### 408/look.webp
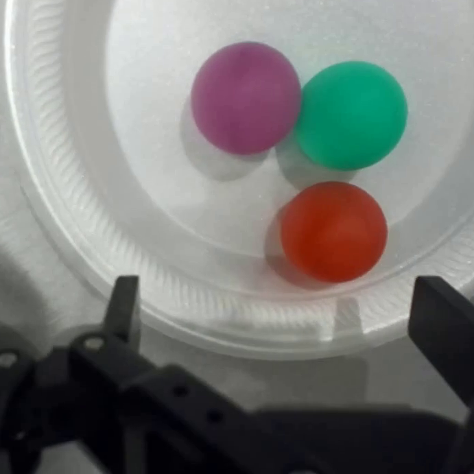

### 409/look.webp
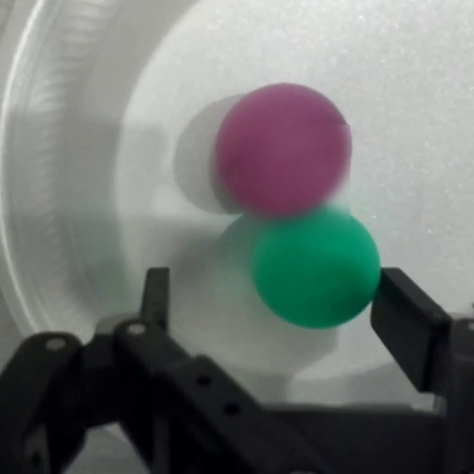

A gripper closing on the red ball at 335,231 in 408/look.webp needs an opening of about 4.0 cm.
